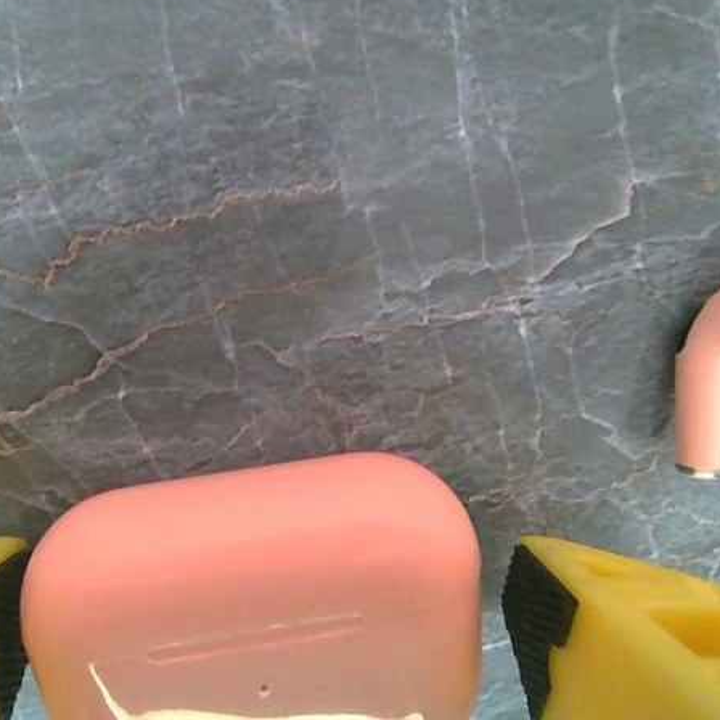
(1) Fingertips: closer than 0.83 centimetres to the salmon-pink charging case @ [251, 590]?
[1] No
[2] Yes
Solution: [1]
